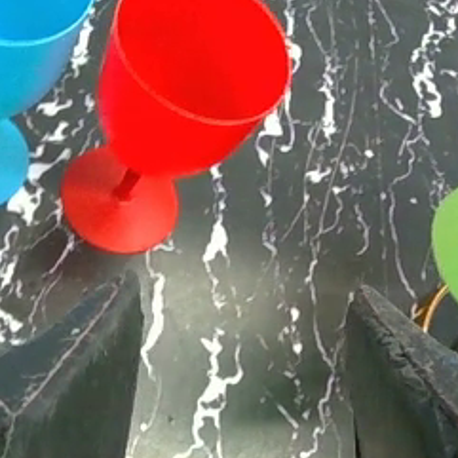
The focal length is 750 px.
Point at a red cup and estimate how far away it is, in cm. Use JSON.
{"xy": [196, 69], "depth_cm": 39.0}
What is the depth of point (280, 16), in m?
0.599
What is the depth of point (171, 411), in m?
0.421
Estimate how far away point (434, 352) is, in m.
0.104
